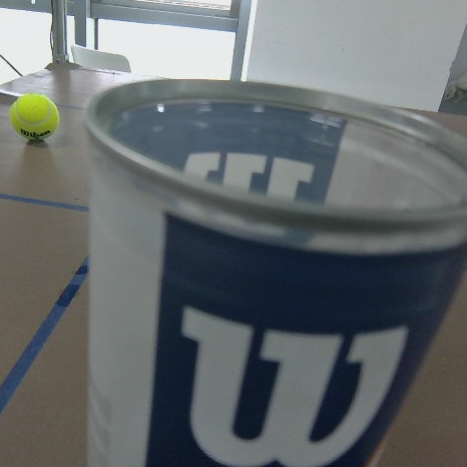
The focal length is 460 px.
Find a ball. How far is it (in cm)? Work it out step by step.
Position in the image: (34, 115)
Opposite edges: (17, 133), (50, 100)
Size in pixels = sqrt((50 - 17)^2 + (133 - 100)^2) = 47 px
True size: about 6.6 cm
Depth = focal length * true size / size in pixels = 460 * 6.6 / 47 = 64.6 cm
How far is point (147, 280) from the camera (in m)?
0.132
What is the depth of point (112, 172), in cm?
11.6
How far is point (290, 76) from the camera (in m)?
2.260
